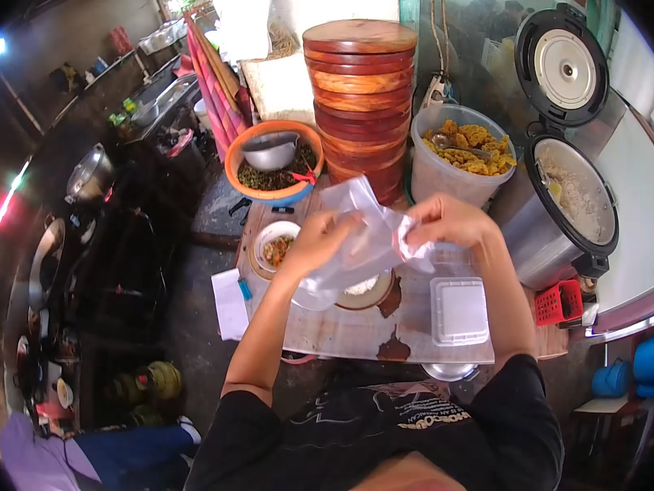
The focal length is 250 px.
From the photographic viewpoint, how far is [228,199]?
6.080 feet

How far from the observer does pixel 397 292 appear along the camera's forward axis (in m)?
0.682

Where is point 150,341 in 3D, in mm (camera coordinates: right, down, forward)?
(-1243, 675, 1355)

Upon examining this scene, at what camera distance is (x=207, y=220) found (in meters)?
1.760

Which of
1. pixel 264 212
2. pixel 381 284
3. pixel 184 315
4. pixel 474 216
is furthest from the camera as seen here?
pixel 184 315

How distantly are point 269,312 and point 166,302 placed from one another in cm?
155.1

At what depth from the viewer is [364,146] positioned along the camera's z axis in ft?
1.851

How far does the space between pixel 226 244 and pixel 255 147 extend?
1.126 m

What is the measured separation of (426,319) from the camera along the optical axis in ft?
2.127

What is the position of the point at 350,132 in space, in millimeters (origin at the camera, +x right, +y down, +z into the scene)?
(55, -258, 531)

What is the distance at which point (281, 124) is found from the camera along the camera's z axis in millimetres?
795

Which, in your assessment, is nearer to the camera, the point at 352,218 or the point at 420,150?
the point at 352,218

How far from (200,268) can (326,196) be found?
1583mm

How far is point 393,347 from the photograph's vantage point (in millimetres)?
616

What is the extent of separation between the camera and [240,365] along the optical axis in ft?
1.050

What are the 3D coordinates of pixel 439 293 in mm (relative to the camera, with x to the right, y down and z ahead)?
(293, 124, 604)

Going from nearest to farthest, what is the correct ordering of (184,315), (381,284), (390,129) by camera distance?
(390,129), (381,284), (184,315)

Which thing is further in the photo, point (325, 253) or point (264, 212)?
point (264, 212)

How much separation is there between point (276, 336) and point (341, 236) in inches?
6.68

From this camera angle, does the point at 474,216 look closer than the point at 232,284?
Yes

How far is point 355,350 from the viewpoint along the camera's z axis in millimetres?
621

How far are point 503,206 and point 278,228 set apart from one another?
2.252 feet

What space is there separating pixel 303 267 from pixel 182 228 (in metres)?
1.765
